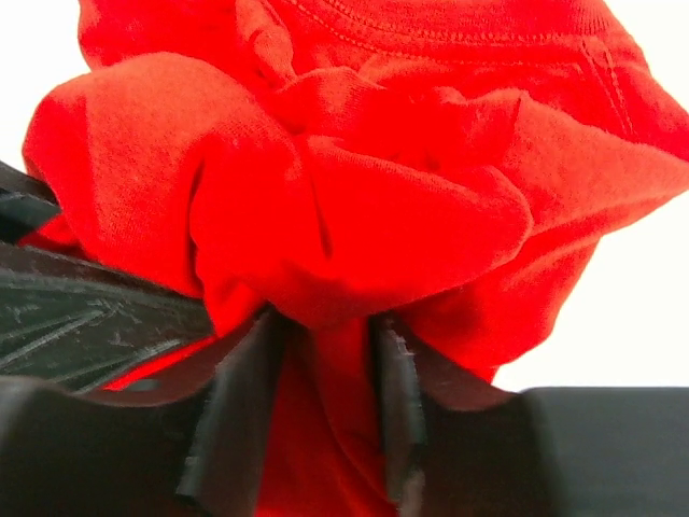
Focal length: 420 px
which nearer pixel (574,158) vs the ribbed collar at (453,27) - Pixel (574,158)
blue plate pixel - Not in the image
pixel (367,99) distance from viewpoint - 11 centimeters
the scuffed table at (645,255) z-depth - Scuffed table not visible
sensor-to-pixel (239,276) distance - 10 centimeters
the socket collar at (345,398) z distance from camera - Not in view
